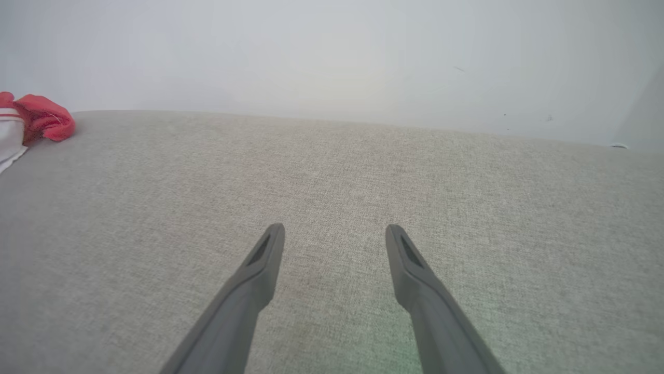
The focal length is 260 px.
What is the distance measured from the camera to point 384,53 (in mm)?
390

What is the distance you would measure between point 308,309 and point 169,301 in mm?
74

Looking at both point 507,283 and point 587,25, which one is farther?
point 587,25

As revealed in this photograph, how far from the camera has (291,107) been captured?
0.491m

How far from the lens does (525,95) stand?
37.5 cm

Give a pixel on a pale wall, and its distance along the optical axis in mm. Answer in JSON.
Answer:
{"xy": [332, 52], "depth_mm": 409}

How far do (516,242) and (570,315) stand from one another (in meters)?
0.042

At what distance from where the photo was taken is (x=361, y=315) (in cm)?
12.0

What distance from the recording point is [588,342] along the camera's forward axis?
10.3 cm

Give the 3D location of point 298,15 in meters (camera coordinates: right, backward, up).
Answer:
(-0.051, -0.388, 0.262)

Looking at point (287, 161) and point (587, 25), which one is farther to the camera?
point (587, 25)

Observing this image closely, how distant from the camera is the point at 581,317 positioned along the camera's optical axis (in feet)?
0.365

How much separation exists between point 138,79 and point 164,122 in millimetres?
323

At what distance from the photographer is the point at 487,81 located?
376 millimetres

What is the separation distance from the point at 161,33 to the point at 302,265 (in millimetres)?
548

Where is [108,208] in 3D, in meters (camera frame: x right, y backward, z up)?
(-0.175, -0.196, -0.017)

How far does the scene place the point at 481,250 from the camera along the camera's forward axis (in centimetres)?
14.1

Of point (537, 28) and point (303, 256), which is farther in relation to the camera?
point (537, 28)
